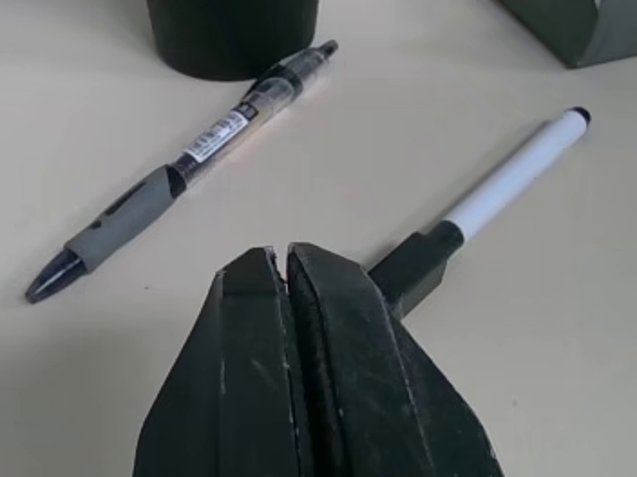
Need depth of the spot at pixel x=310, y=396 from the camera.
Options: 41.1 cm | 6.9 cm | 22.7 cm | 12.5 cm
6.9 cm
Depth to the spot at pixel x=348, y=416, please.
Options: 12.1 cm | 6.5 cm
6.5 cm
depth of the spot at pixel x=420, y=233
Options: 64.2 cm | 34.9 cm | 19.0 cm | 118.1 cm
19.0 cm
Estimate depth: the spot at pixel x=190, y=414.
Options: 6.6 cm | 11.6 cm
6.6 cm
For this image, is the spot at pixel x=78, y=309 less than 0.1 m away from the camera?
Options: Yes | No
No
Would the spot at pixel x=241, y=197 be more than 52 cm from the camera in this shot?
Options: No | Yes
No
